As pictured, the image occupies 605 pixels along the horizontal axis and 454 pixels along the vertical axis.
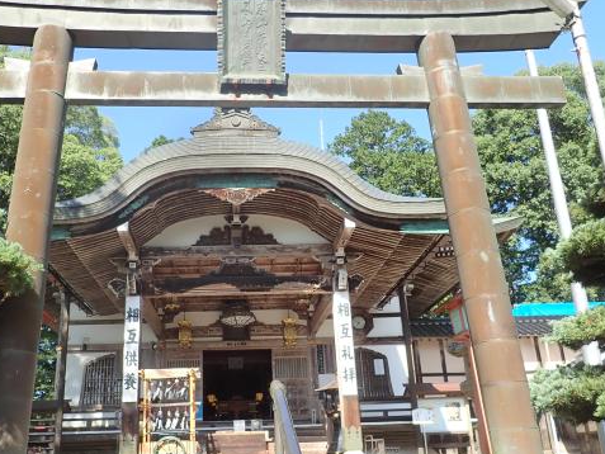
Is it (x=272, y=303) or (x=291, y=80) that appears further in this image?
(x=272, y=303)

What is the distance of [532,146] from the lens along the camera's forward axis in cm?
2388

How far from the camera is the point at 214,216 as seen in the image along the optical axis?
1315 centimetres

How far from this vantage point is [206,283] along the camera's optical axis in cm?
1277

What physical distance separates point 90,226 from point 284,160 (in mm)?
3924

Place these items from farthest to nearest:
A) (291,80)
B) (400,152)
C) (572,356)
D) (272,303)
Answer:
(400,152)
(572,356)
(272,303)
(291,80)

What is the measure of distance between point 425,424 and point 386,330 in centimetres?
320

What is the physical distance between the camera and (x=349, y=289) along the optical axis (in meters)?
13.3

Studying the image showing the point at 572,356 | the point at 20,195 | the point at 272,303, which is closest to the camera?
the point at 20,195

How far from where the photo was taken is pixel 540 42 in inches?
297

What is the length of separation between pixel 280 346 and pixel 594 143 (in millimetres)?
11111

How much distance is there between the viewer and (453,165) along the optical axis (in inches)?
260

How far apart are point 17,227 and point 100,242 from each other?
620 centimetres

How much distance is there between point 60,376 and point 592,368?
1155 cm

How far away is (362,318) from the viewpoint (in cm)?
1591

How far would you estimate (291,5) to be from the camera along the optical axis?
279 inches

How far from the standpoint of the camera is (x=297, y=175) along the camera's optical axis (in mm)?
11515

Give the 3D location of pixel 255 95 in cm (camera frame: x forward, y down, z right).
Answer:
(677, -152, -55)

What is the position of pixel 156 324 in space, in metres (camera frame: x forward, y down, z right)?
(14.96, 2.54, -3.83)

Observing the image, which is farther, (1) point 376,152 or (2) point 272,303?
(1) point 376,152

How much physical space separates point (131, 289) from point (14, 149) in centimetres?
960

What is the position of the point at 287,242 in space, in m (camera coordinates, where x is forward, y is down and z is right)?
(13.09, 0.36, -0.35)

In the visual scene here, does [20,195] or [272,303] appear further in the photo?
[272,303]
